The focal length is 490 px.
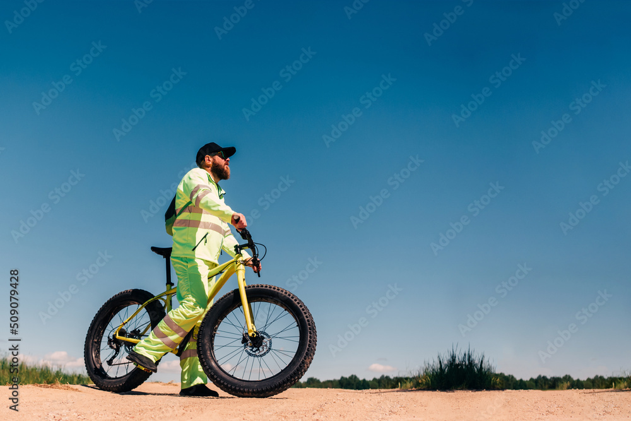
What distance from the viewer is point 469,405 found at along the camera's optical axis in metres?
5.29

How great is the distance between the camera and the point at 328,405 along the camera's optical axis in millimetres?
4418

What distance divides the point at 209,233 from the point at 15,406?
2.42 metres

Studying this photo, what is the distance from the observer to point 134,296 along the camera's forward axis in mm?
6355

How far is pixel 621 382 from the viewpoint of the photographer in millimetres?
7500

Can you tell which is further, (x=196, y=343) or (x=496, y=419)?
(x=196, y=343)

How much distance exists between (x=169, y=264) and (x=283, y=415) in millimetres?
2733

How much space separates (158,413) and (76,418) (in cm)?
68

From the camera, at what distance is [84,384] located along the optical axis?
22.2 ft

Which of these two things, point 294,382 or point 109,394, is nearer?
point 294,382

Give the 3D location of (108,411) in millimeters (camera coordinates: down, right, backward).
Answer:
(1747, -1805, -4297)

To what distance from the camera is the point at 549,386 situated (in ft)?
26.3

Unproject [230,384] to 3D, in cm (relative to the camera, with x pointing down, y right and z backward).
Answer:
(172, -84, -489)

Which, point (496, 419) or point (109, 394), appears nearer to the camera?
point (496, 419)

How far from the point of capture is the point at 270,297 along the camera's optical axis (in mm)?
5129

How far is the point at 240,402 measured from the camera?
443cm

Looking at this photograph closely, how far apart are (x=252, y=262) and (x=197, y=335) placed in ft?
3.19

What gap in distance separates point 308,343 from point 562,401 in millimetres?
3011

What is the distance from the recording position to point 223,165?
5.85 meters

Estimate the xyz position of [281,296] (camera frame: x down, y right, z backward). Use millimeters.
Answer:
(887, -353, -5062)

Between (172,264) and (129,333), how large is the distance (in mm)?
1354
